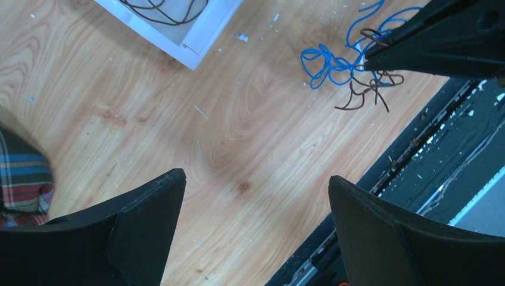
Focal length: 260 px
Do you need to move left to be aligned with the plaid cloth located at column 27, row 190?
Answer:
Yes
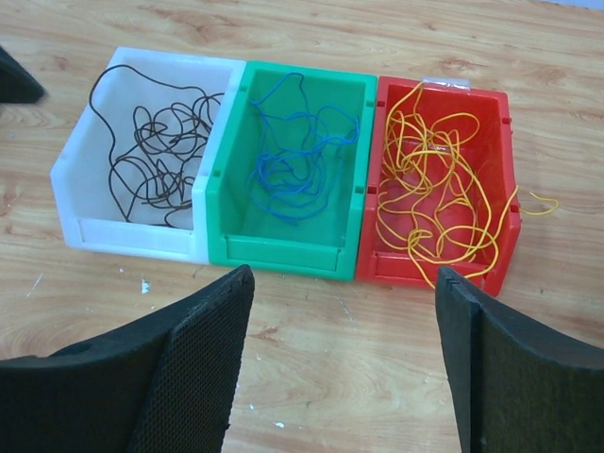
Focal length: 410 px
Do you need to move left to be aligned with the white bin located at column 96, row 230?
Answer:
Yes
